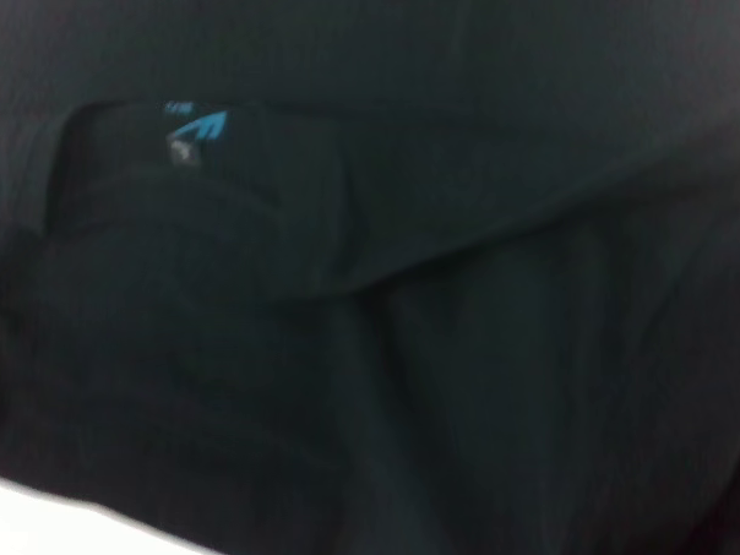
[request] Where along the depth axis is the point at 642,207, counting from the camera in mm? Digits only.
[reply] 264
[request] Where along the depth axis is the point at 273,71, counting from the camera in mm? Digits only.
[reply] 356
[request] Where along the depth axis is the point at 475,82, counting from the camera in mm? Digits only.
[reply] 301
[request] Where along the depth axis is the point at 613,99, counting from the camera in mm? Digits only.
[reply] 270
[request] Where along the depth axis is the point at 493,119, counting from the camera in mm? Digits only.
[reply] 294
